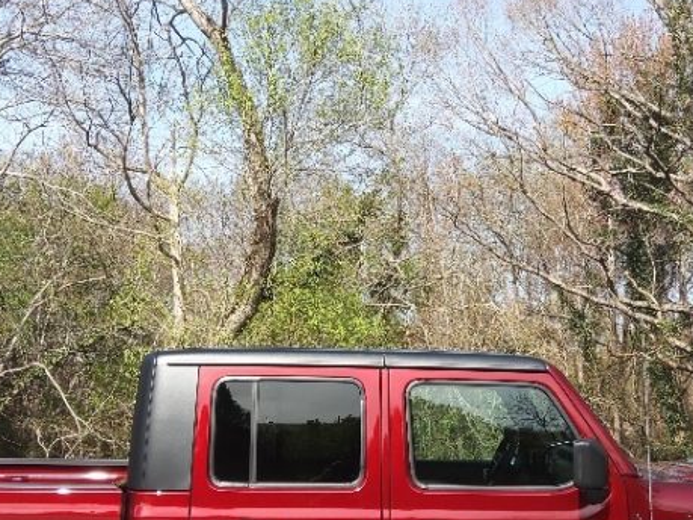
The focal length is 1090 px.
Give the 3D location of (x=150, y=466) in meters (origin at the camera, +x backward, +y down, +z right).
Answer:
(-4.27, 0.82, -0.78)

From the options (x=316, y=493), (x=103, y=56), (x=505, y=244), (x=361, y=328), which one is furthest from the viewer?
(x=505, y=244)

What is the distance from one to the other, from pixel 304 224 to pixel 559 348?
4984 mm

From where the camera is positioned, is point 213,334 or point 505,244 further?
point 505,244

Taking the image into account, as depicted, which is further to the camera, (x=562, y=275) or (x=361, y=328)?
(x=562, y=275)

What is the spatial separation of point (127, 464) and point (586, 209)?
1639cm

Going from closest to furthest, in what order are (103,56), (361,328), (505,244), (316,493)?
(316,493), (361,328), (103,56), (505,244)

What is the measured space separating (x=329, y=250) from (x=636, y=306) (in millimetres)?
6392

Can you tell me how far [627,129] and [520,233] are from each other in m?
2.81

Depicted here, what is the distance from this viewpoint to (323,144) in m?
14.9

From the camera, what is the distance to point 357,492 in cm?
425

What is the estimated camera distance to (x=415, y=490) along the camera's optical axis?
4.25 m

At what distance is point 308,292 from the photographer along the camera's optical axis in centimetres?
1440

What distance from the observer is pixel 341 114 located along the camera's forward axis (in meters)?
14.7

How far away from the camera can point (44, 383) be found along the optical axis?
18.1m

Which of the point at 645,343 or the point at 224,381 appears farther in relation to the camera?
the point at 645,343

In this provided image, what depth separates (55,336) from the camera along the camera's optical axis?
17.7 metres

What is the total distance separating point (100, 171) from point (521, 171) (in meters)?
7.94

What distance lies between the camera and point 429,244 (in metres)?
19.3

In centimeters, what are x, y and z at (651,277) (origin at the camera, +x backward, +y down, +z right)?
(-1972, 32, 549)

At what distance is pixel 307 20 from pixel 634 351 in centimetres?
847

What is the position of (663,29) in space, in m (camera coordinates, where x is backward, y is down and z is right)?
(-20.40, -4.21, 5.82)

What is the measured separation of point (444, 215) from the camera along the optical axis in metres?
20.3
